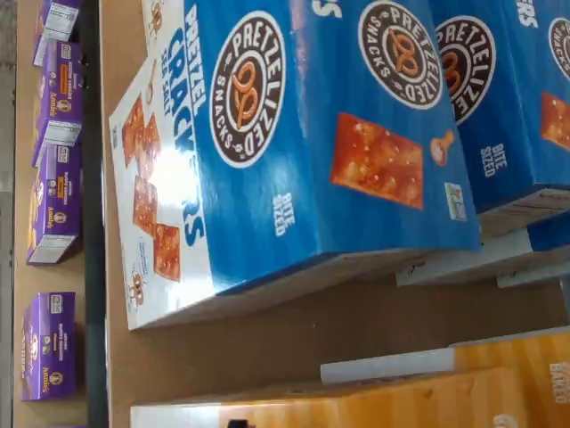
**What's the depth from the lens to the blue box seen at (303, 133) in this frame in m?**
0.168m

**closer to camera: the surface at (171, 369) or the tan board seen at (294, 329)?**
The surface at (171, 369)

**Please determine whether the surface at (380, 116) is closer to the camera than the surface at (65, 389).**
Yes

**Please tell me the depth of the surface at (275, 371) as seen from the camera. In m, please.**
0.370m

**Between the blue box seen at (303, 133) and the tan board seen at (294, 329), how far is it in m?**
0.242m

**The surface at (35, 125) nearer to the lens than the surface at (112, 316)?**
No

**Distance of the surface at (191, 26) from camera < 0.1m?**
No

